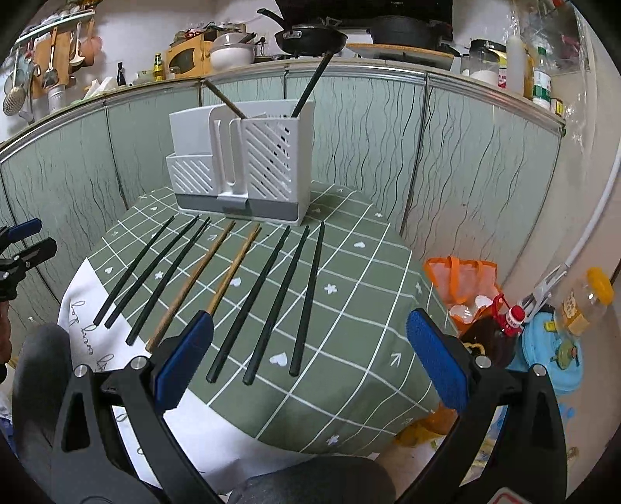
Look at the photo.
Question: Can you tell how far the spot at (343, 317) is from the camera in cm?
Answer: 23.0 centimeters

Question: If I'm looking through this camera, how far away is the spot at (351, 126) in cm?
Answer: 64.7 centimeters

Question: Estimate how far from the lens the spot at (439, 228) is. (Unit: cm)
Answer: 66.0 centimeters

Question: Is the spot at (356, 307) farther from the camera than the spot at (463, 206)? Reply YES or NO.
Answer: NO

